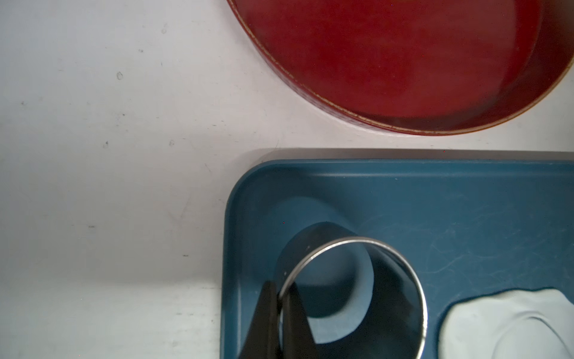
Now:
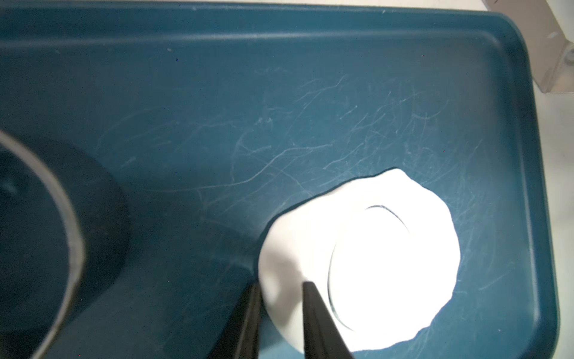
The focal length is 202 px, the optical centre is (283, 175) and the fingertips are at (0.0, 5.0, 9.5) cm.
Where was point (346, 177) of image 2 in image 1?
[508, 286]
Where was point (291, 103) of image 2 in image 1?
[469, 221]
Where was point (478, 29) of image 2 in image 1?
out of view
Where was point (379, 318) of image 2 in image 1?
out of view
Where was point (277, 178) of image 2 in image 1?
[455, 274]
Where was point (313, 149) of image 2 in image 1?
[483, 258]
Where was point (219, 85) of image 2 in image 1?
[423, 205]
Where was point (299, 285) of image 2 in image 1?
out of view
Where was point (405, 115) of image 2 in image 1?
[563, 243]
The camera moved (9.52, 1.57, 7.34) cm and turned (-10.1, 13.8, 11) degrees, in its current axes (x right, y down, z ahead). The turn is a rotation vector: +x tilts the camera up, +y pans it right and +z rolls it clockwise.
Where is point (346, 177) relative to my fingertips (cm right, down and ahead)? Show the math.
Same point in image 1: (508, 286)
Lens distortion: small
Without the rotation = (508, 286) rotated by (10.1, -13.8, -11) degrees = (422, 198)
Shift in x = 422 - 346 = 76 px
Pixels from centre = 422 - 283 = 139 px
Depth = (focal length * move right - pixels from centre * move ahead) / shift = (202 * 9.52 - 139 * 7.34) / 76 = (1923.04 - 1020.26) / 76 = 902.78 / 76 = 11.9 cm
Right of the camera = (x - centre x) * depth / focal length = (346 - 283) * 11.9 / 202 = 3.7 cm
Down from the camera = (y - centre y) * depth / focal length = (177 - 175) * 11.9 / 202 = 0.1 cm
Offset = (right, down, depth) - fingertips = (3.7, 0.1, 11.9) - (0.0, 5.0, 9.5) = (3.7, -4.9, 2.4) cm
Between the fingers? no
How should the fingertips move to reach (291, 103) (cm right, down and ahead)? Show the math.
Same point in image 1: (469, 221)
Lens distortion: small
Without the rotation = (469, 221) rotated by (10.1, -13.8, -11) degrees = (394, 154)
Shift in x = 394 - 291 = 103 px
Pixels from centre = 394 - 283 = 111 px
Depth = (focal length * move right - pixels from centre * move ahead) / shift = (202 * 9.52 - 111 * 7.34) / 103 = (1923.04 - 814.74) / 103 = 1108.3 / 103 = 10.8 cm
Right of the camera ≈ 0.5 cm
Down from the camera ≈ -3.6 cm
Offset = (right, down, depth) - fingertips = (0.5, -3.6, 10.8) - (0.0, 5.0, 9.5) = (0.5, -8.6, 1.3) cm
Between the fingers? no
